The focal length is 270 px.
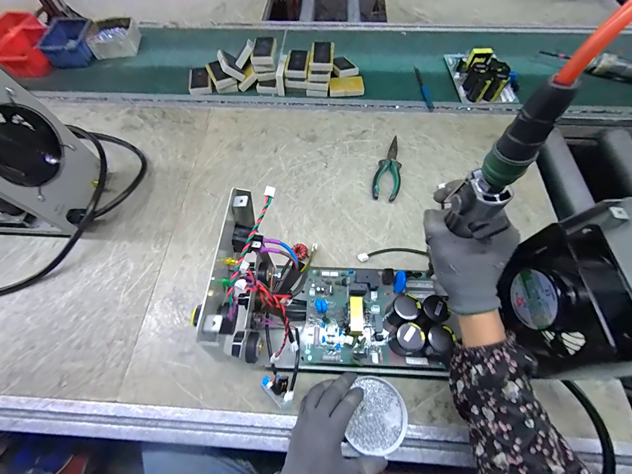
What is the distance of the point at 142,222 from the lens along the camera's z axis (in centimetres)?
50.8

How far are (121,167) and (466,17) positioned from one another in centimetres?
100.3

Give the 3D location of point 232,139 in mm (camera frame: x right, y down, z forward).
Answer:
(-185, -216, 602)

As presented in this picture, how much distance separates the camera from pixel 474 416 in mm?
290

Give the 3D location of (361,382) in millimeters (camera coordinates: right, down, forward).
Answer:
(64, 202, 378)

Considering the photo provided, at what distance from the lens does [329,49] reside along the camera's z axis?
63.1 centimetres

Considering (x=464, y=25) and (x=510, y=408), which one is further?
(x=464, y=25)

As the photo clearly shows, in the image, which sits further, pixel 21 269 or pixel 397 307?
pixel 21 269

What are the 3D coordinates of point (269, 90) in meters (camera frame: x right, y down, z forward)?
(-0.113, -0.353, 0.658)

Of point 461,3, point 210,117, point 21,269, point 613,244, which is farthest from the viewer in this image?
point 461,3

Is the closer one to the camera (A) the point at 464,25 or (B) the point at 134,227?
(B) the point at 134,227

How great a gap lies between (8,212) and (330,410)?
24.53 inches

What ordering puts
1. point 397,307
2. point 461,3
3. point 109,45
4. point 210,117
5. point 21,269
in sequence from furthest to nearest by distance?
point 461,3, point 109,45, point 210,117, point 21,269, point 397,307

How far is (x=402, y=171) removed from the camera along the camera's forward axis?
553 mm

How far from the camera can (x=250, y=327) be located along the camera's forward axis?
0.371 metres

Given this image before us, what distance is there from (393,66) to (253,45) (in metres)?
0.352

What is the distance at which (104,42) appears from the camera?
712 mm

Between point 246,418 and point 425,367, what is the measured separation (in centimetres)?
25.2

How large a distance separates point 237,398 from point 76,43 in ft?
3.065

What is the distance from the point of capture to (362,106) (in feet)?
2.110

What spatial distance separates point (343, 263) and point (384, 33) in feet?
2.237

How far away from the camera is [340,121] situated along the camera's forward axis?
0.624 metres

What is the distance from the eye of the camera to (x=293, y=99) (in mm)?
663
